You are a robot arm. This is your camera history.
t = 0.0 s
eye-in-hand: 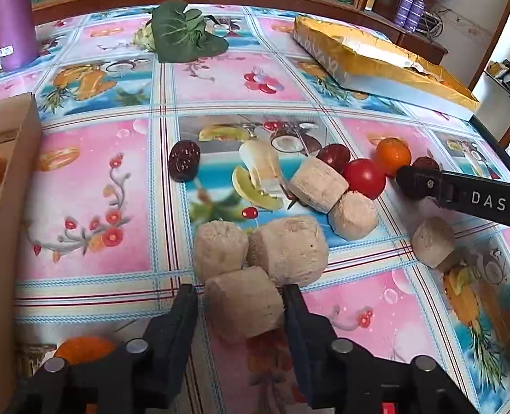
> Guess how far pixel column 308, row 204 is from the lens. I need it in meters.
0.166
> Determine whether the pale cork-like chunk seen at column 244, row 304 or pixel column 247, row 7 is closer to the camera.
pale cork-like chunk seen at column 244, row 304
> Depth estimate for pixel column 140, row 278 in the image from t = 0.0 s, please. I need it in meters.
0.127
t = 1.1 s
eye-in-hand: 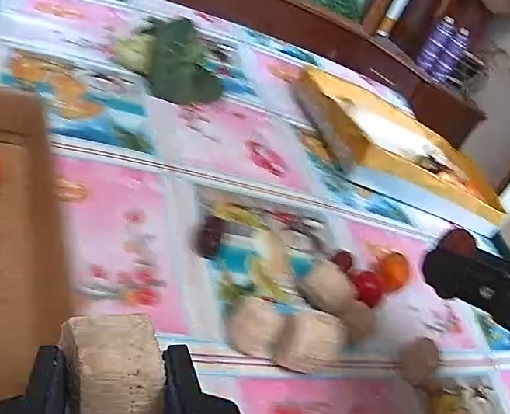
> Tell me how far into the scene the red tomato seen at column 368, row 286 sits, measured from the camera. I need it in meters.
0.315
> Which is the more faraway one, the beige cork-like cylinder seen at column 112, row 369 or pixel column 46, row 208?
pixel column 46, row 208
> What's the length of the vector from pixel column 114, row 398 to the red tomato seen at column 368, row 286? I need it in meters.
0.244
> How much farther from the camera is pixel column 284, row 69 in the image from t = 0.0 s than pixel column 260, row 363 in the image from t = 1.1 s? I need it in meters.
0.054
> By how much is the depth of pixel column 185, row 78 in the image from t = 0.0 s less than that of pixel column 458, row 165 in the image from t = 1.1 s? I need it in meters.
0.426
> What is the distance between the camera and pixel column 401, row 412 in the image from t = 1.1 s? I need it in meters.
0.279
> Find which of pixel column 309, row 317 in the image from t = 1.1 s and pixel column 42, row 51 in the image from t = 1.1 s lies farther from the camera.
pixel column 42, row 51 in the image from t = 1.1 s
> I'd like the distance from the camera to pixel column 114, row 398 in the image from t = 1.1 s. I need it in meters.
0.097
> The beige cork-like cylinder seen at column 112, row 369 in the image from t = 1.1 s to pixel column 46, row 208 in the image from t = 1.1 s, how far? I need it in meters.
0.143
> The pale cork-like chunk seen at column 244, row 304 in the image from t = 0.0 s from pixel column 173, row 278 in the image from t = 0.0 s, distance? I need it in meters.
0.044
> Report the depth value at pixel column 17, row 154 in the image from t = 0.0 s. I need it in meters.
0.123
